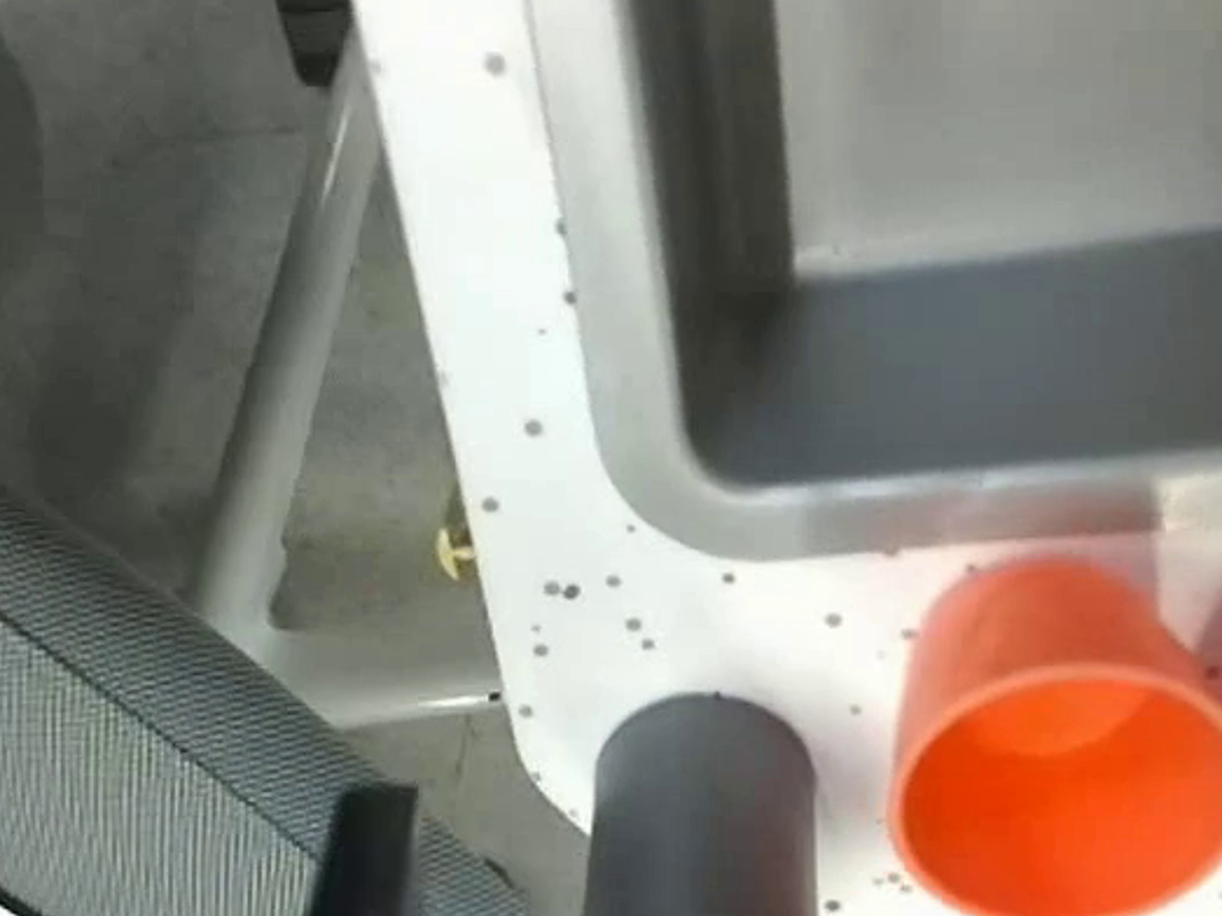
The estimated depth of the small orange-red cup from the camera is 12.2 in.
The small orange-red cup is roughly 2.3 in across.
